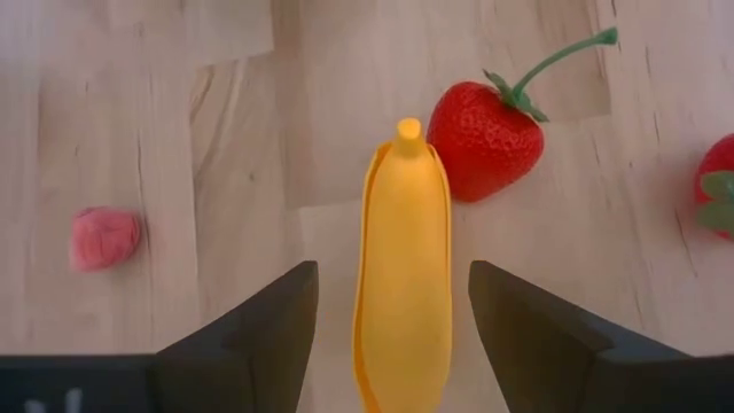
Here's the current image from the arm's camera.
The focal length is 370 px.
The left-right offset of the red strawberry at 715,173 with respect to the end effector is 10 centimeters to the right.
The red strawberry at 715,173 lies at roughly 12 centimeters from the camera.
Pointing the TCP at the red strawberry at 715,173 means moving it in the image up.
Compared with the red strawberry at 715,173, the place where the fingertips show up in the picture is lower.
